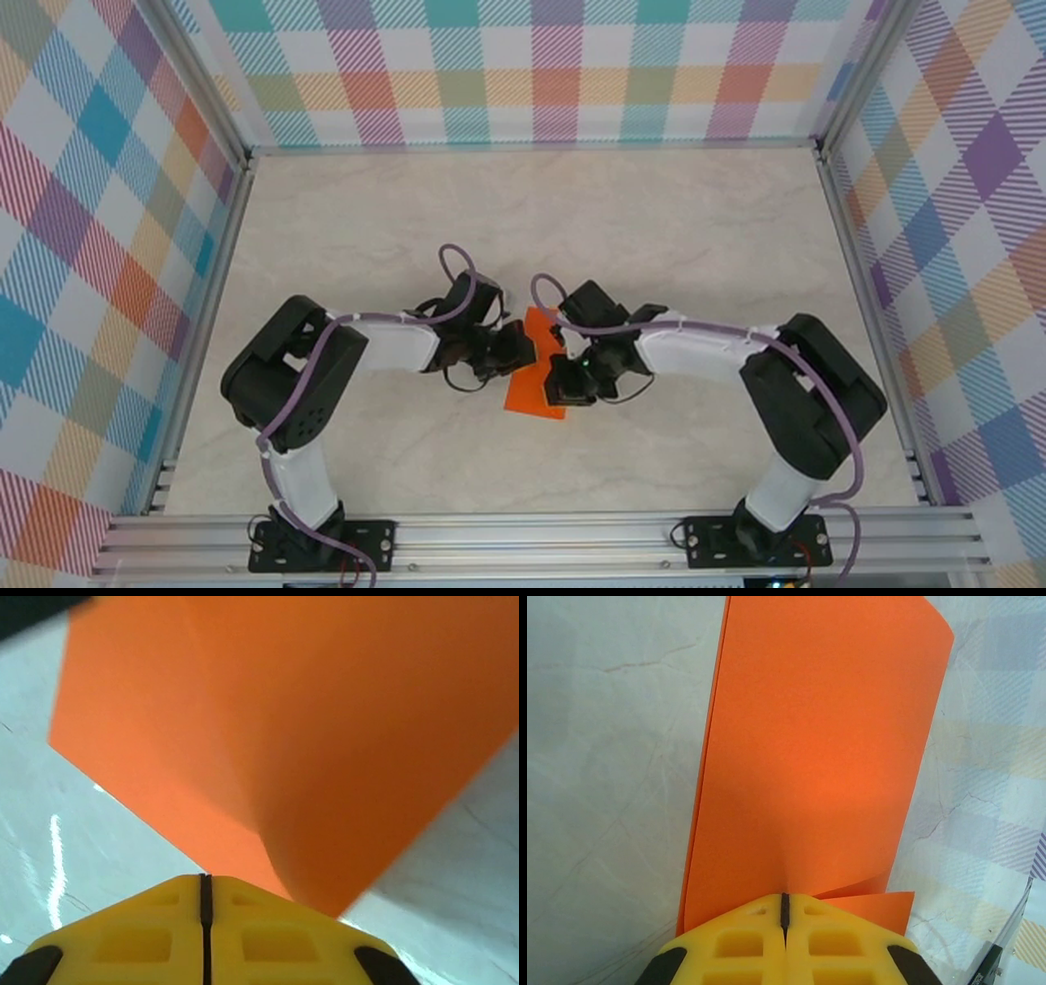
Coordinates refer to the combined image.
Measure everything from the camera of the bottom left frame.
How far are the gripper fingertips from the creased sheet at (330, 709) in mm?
47 mm

